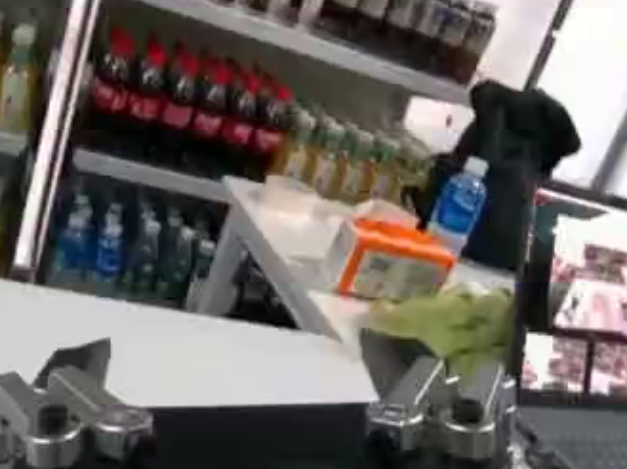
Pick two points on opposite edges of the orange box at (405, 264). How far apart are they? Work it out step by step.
Actual span ≈ 16.2 cm
Endpoints: (329, 253), (449, 271)
Span in the image = √((449 - 329)² + (271 - 253)²) = 121 px
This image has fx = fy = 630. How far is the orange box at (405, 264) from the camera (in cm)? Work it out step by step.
Depth = focal length × actual span / span in the image = 630 × 16.2 / 121 = 84.3 cm
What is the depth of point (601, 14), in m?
2.183
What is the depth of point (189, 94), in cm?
133.8
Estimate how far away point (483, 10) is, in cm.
143.8
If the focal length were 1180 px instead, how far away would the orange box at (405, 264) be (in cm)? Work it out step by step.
Depth = focal length × actual span / span in the image = 1180 × 16.2 / 121 = 158.0 cm
